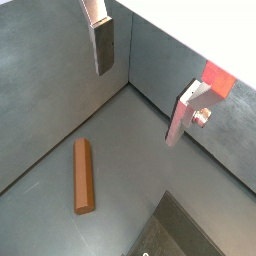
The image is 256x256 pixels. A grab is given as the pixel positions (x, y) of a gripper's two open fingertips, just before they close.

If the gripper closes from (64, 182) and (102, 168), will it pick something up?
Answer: Yes

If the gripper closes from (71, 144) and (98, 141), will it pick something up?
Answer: No

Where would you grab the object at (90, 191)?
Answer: [[69, 180], [98, 173]]

